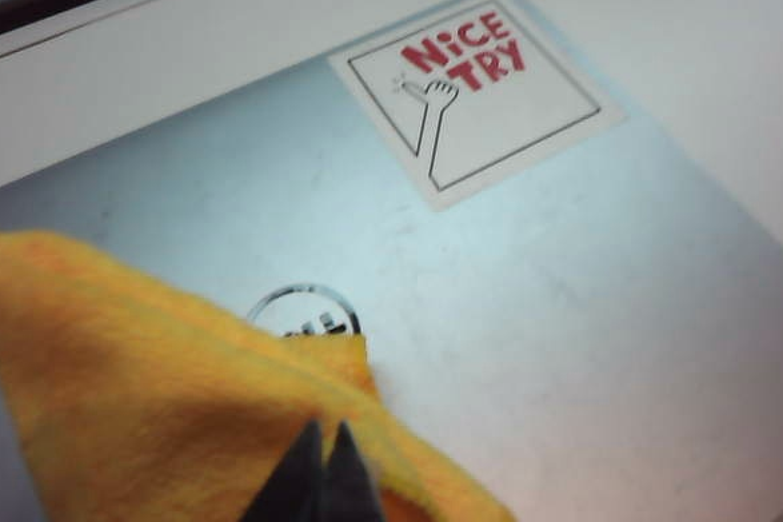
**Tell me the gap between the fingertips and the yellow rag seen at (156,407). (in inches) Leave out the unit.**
1.6

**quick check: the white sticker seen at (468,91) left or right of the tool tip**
right

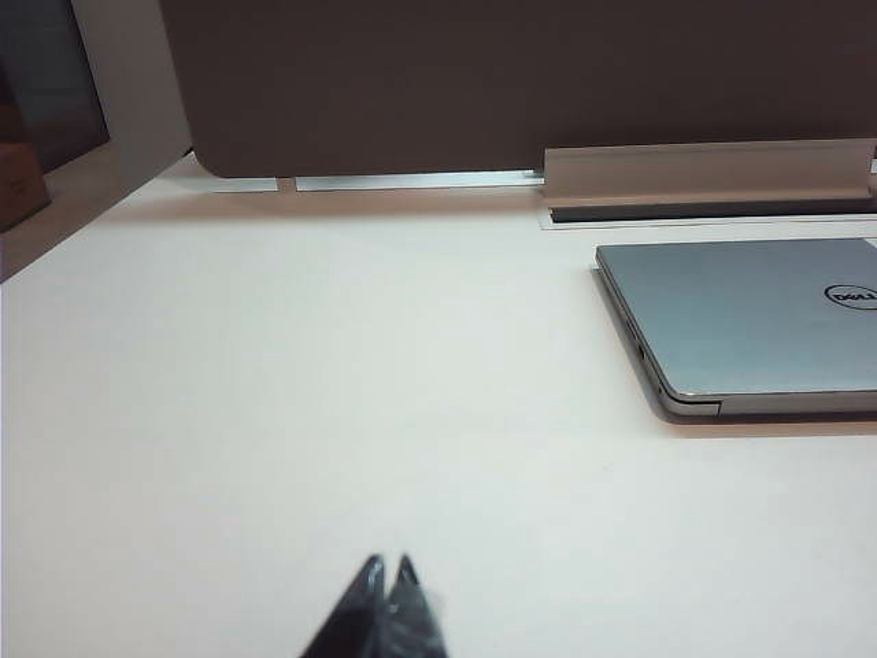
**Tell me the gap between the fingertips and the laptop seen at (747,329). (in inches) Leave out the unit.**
14.7

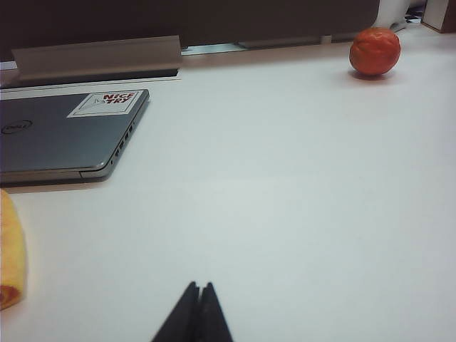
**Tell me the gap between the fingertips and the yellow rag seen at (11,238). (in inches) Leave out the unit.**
10.2

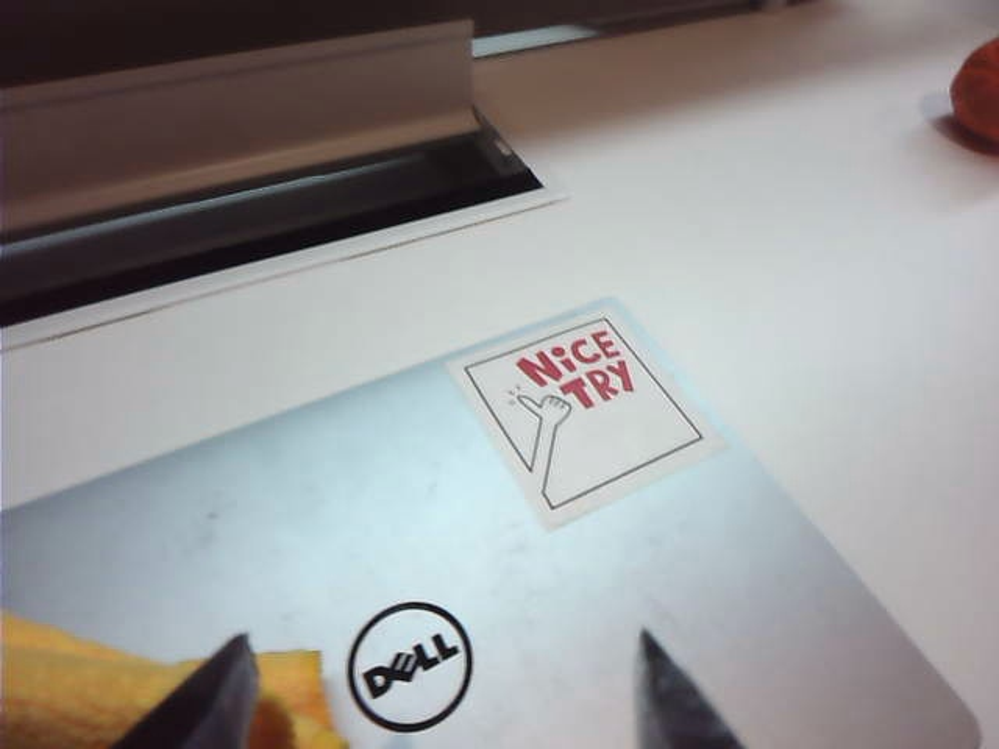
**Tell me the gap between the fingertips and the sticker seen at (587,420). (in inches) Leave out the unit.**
8.1

